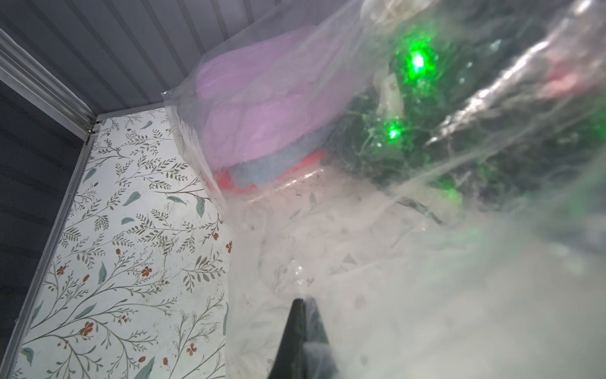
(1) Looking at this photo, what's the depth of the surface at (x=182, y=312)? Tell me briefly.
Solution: Close to 0.287 metres.
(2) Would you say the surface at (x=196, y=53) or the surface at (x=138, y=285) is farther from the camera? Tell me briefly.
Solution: Farther: the surface at (x=196, y=53)
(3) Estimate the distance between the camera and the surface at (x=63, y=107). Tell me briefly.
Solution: About 0.458 metres from the camera.
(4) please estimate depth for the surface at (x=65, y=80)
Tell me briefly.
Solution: It's about 0.436 metres away.
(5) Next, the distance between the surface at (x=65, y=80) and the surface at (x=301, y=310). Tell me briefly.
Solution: They're about 0.654 metres apart.
